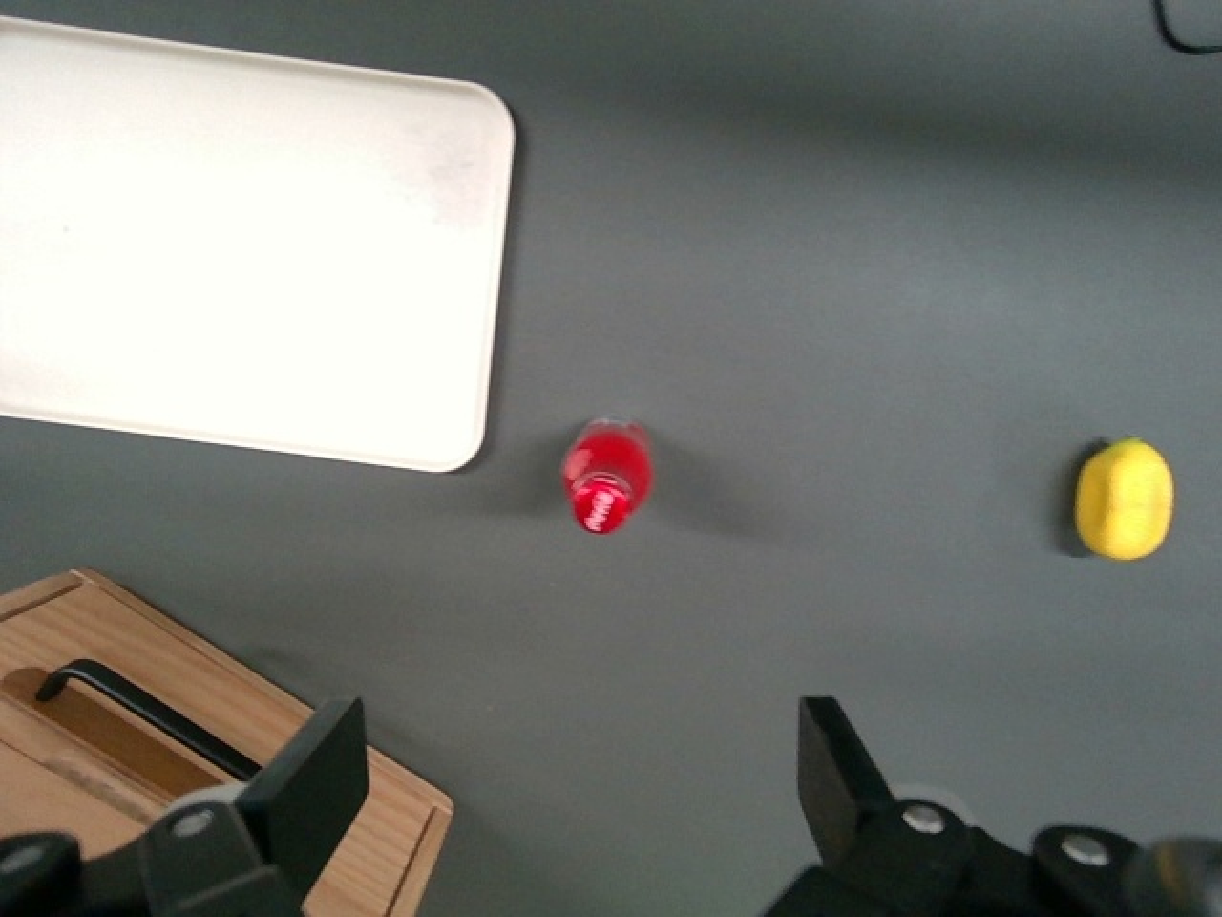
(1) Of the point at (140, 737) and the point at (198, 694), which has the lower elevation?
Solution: The point at (198, 694)
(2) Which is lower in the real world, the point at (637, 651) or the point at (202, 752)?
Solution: The point at (637, 651)
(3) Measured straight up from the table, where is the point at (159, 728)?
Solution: 4.9 inches
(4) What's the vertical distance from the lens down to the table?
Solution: 21.0 inches
